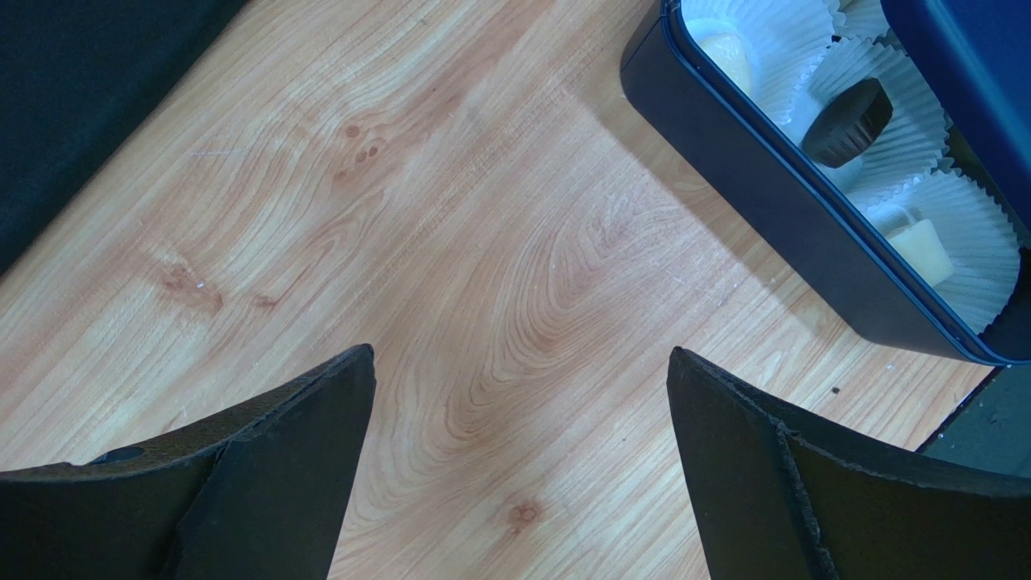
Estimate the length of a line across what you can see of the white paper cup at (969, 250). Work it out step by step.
Physical size ≈ 6.1 cm
Edges: (925, 177), (1004, 306)
Apparent size = sqrt((1004 - 925)^2 + (306 - 177)^2) = 151 px
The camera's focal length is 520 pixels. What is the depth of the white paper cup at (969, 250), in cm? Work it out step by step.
Depth = focal length * physical size / apparent size = 520 * 6.1 / 151 = 21.0 cm
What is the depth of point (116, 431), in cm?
21.2
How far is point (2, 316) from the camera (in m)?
0.205
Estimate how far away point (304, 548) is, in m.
0.101
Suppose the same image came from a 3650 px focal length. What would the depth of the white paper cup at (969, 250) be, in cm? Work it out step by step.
Depth = focal length * physical size / apparent size = 3650 * 6.1 / 151 = 147.5 cm
